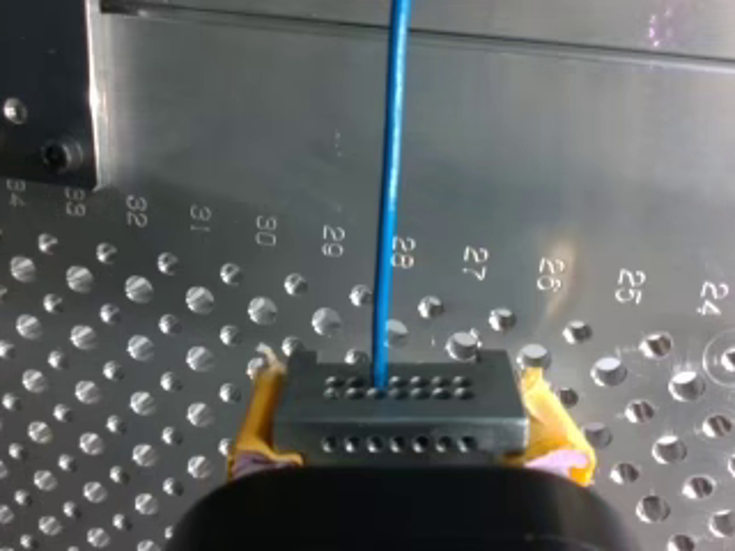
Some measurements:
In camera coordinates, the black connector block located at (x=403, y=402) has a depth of 10 cm.
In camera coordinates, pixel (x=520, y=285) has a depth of 18 cm.
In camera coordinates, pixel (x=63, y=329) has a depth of 23 cm.
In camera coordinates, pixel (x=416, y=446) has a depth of 10 cm.
